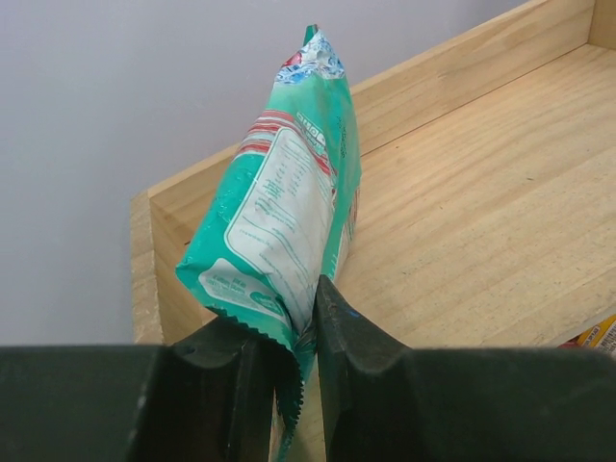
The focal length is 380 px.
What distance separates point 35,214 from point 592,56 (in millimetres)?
457

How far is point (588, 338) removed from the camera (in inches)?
11.14

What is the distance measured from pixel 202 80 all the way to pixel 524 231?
0.25 meters

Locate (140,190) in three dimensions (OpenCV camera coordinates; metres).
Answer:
(-0.137, -0.038, 0.322)

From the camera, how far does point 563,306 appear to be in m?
0.17

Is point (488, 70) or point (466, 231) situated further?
point (488, 70)

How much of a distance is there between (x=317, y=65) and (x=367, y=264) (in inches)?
4.48

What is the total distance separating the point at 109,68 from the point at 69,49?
0.083 ft

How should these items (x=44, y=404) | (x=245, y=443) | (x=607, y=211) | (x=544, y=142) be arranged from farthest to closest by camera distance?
(x=544, y=142)
(x=607, y=211)
(x=245, y=443)
(x=44, y=404)

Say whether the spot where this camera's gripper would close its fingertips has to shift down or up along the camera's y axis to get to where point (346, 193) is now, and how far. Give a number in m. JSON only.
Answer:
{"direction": "up", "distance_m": 0.036}

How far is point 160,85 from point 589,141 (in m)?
0.30

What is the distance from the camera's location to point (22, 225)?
29.9 centimetres

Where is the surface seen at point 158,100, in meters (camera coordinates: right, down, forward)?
(-0.110, -0.104, 0.290)

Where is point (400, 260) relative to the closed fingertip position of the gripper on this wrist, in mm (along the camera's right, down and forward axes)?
(59, -3, 68)

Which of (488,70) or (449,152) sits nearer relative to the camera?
(449,152)

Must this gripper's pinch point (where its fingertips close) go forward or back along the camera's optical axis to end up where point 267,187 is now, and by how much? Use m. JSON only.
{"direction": "back", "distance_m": 0.038}

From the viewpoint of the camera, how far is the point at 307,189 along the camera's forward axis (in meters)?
0.12

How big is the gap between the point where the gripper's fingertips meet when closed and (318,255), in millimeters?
27

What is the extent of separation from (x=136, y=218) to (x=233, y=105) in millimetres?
133

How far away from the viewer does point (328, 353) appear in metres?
0.08

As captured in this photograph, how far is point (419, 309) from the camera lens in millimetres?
193

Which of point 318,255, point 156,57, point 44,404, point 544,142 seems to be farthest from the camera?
point 156,57

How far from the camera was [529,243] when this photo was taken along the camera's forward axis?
0.20 meters

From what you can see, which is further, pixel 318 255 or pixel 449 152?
pixel 449 152

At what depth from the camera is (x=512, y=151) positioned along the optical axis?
25.0cm

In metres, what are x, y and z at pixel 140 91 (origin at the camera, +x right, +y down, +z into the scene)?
(-0.121, -0.107, 0.282)

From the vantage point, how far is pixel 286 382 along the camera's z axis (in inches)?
4.24
